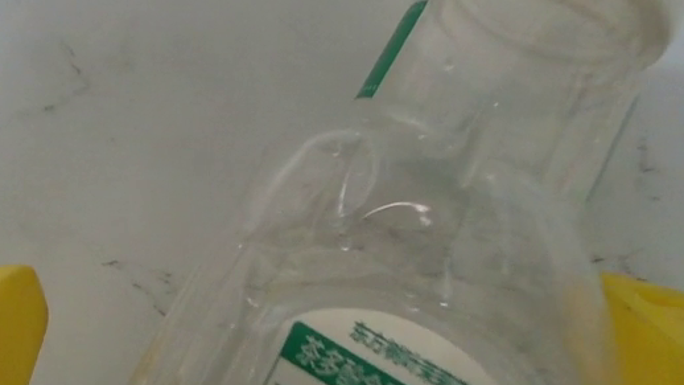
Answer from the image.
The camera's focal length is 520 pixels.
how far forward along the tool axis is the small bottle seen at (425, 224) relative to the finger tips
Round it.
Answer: 1 cm.
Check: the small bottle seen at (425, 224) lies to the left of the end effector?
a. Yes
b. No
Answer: b. No
